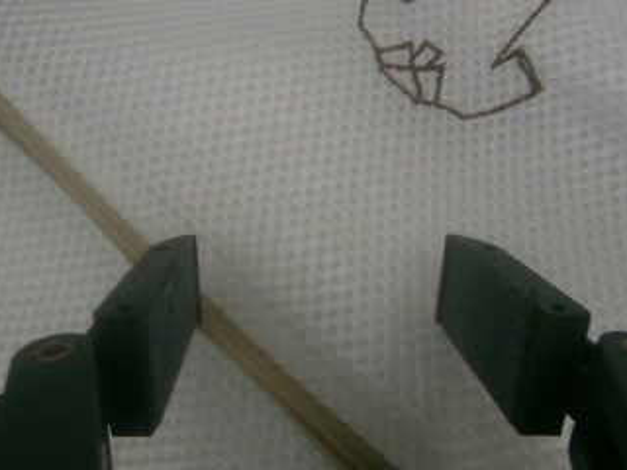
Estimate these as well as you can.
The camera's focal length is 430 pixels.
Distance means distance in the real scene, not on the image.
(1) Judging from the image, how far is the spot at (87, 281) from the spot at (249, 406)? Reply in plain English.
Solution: Taking depth into account, the spot at (87, 281) and the spot at (249, 406) are 6.0cm apart.
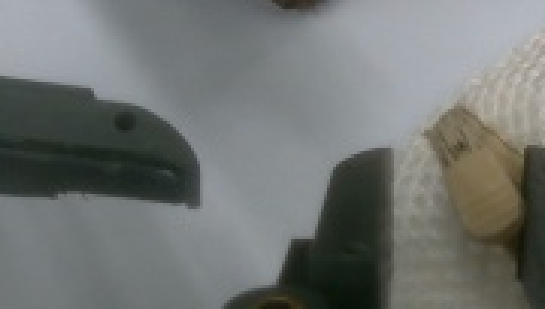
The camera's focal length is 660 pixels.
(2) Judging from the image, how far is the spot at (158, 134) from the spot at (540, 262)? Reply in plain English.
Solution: Taking depth into account, the spot at (158, 134) and the spot at (540, 262) are 5.9cm apart.
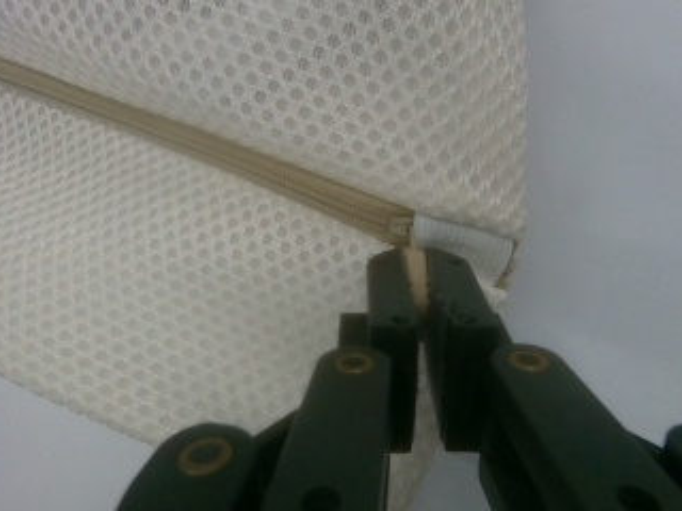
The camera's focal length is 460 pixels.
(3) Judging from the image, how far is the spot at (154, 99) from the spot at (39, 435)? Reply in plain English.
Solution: Taking depth into account, the spot at (154, 99) and the spot at (39, 435) are 13.7cm apart.
